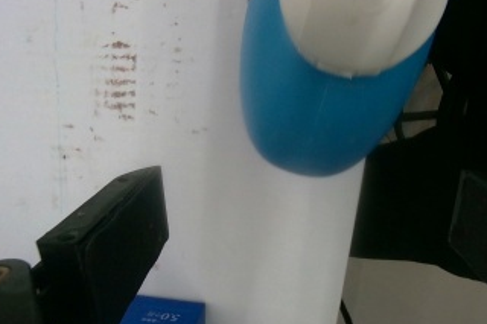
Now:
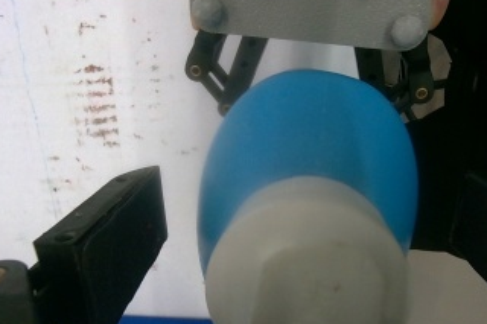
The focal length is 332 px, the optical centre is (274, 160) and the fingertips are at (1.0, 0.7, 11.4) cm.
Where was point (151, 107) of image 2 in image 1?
[169, 86]
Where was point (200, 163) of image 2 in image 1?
[209, 144]
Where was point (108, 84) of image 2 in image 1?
[132, 60]
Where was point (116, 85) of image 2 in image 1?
[139, 63]
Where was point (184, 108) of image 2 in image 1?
[200, 90]
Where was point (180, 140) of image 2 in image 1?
[192, 120]
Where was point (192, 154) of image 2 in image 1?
[202, 134]
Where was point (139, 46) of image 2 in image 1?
[166, 29]
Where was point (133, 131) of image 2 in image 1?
[148, 107]
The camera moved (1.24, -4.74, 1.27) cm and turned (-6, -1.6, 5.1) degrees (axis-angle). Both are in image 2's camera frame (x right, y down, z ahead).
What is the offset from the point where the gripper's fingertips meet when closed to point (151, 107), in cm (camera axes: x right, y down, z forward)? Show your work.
Same point in image 1: (169, 86)
Lens distortion: small
Corrected for the turn = (169, 86) rotated by (6, 1.6, -5.1) degrees = (169, 59)
Shift in y = 59 - 107 = -48 px
Pixels from centre = 59 - 160 = -101 px
Depth = (focal length * move down - pixels from centre * move ahead) / shift = (332 * (-4.74) - (-101) * 1.27) / (-48) = (-1573.68 - (-128.27)) / (-48) = -1445.41 / (-48) = 30.1 cm
Right of the camera = (x - centre x) * depth / focal length = (151 - 274) * 30.1 / 332 = -11.2 cm
Down from the camera = (y - centre y) * depth / focal length = (107 - 160) * 30.1 / 332 = -4.8 cm
Offset = (right, down, depth) - fingertips = (-11.2, -4.8, 30.1) - (1.0, 0.7, 11.4) = (-12.2, -5.5, 18.7) cm
Would closing now pinch that exact spot? no
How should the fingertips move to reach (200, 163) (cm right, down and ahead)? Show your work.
Same point in image 1: (209, 144)
Lens distortion: small
Corrected for the turn = (209, 144) rotated by (6, 1.6, -5.1) degrees = (215, 115)
Shift in y = 115 - 163 = -48 px
Pixels from centre = 115 - 160 = -45 px
Depth = (focal length * move down - pixels from centre * move ahead) / shift = (332 * (-4.74) - (-45) * 1.27) / (-48) = (-1573.68 - (-57.15)) / (-48) = -1516.53 / (-48) = 31.6 cm
Right of the camera = (x - centre x) * depth / focal length = (200 - 274) * 31.6 / 332 = -7.0 cm
Down from the camera = (y - centre y) * depth / focal length = (163 - 160) * 31.6 / 332 = 0.3 cm
Offset = (right, down, depth) - fingertips = (-7.0, 0.3, 31.6) - (1.0, 0.7, 11.4) = (-8.0, -0.4, 20.2) cm
Would closing now pinch that exact spot? no
